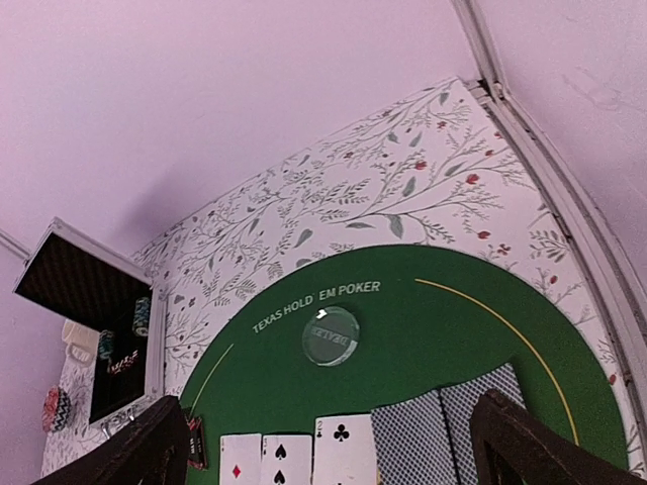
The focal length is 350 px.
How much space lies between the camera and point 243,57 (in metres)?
0.44

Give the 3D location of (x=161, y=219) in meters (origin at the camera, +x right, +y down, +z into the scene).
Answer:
(-0.358, -0.046, 0.696)

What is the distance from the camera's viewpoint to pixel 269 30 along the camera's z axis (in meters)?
0.41

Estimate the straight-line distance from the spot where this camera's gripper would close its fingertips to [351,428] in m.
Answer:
0.20

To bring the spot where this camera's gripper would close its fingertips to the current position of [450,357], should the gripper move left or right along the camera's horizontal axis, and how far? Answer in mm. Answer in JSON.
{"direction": "right", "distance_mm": 99}

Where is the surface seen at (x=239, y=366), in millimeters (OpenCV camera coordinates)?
(-100, 145, 375)

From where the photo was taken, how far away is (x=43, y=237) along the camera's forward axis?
1.316ft

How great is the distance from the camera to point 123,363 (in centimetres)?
49.4

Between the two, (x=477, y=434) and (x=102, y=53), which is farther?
(x=102, y=53)

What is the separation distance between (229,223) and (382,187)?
0.28 m

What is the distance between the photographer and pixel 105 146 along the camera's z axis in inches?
21.06

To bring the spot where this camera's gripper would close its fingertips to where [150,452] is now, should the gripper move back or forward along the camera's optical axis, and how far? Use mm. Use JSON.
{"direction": "back", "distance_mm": 24}

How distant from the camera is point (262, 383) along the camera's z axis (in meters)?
0.34

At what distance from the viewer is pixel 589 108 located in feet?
0.72

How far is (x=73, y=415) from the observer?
554 millimetres

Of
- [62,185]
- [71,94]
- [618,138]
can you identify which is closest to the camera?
[618,138]

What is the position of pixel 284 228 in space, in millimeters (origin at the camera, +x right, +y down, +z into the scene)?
(-56, -17, 475)

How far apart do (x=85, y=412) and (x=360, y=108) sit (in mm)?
785

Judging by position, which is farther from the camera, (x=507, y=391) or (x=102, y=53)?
(x=102, y=53)

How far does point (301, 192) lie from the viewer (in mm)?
503

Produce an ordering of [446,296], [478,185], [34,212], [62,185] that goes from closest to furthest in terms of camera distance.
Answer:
1. [446,296]
2. [478,185]
3. [62,185]
4. [34,212]

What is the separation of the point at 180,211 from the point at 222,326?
34.3 cm

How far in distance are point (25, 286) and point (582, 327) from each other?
2.525 ft

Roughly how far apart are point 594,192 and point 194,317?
542 mm

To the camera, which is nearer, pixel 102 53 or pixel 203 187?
pixel 102 53

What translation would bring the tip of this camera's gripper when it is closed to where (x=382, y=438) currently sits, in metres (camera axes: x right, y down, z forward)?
(0.044, 0.103, 0.147)

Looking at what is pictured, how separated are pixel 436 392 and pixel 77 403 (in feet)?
2.49
